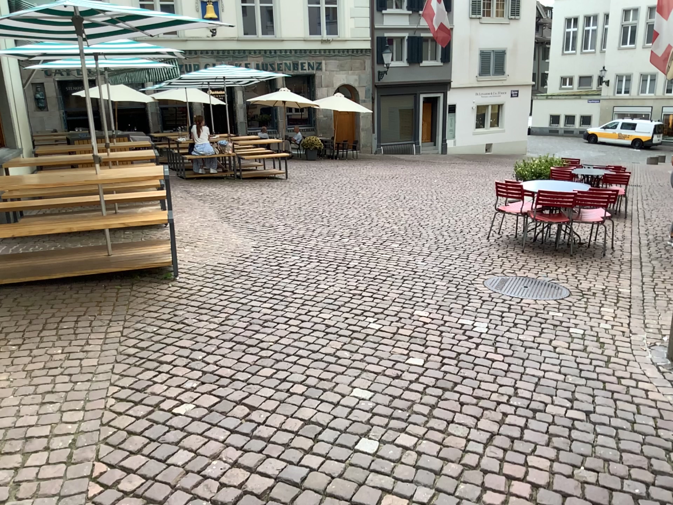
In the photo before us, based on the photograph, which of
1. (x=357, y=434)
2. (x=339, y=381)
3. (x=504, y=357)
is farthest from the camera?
(x=504, y=357)

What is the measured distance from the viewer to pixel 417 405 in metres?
2.84

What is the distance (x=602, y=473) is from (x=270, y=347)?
195 centimetres

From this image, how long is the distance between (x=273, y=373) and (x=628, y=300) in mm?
3227

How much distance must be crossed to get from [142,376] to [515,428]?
78.4 inches

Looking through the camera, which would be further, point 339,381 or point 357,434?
point 339,381

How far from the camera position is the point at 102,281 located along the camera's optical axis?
4793 millimetres

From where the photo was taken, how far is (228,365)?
10.7 ft

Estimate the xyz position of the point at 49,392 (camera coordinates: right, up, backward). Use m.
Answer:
(-1.49, -0.74, -2.96)

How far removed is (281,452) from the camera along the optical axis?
7.97 ft

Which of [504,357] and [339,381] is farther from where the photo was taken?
[504,357]

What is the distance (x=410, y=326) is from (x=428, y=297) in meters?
0.71

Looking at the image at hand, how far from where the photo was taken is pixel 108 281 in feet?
15.7

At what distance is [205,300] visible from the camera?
4328 millimetres

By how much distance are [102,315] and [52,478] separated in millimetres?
1895

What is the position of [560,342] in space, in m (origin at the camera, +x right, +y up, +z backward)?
(1.55, -0.60, -3.77)

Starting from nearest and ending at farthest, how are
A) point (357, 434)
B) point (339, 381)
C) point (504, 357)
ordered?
point (357, 434) < point (339, 381) < point (504, 357)

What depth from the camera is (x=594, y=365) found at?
3.40m

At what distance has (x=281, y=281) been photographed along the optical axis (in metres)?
4.76

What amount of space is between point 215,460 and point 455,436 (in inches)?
42.6

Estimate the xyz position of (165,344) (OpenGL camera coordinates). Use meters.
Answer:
(-1.05, -0.58, -3.53)

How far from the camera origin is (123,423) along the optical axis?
8.68 feet
